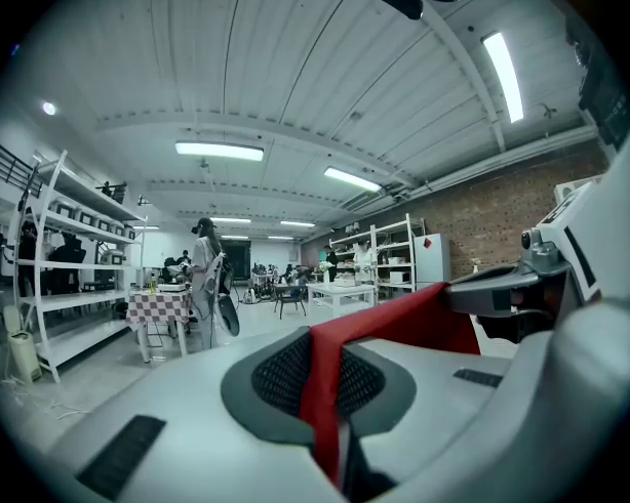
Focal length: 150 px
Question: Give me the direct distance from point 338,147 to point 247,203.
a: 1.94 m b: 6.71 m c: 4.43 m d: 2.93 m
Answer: d

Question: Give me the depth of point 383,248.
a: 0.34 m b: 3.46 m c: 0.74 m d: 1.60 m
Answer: b

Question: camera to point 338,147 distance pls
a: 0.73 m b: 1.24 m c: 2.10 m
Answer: c

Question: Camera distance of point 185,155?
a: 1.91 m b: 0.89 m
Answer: a

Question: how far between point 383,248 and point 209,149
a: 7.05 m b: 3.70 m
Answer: b

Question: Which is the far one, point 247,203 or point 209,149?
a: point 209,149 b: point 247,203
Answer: b

